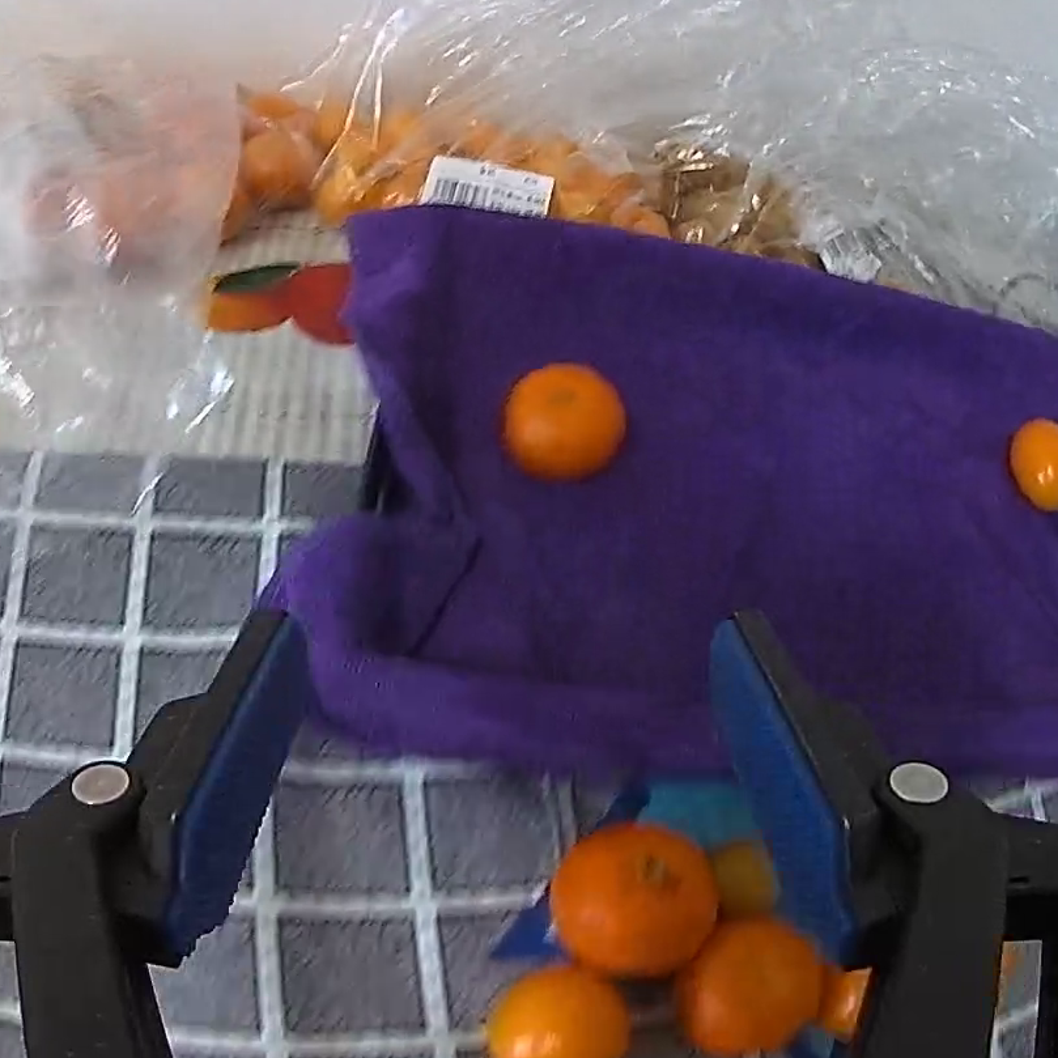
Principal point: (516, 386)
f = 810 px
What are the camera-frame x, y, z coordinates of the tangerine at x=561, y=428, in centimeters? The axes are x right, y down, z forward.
(1.7, 0.3, 26.1)

